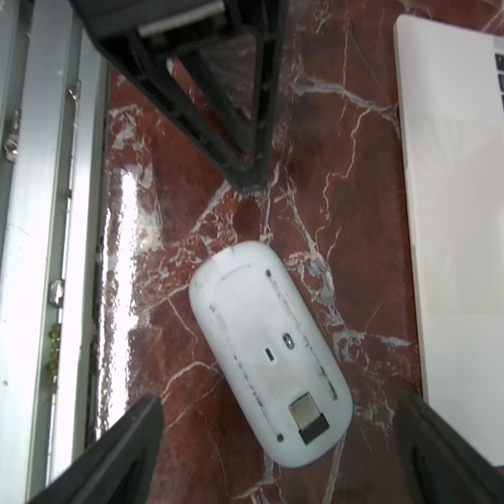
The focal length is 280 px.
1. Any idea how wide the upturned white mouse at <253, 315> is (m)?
0.053 meters
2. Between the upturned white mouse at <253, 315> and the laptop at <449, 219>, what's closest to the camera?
the upturned white mouse
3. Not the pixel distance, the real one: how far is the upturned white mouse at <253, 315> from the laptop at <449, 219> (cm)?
15.3 centimeters
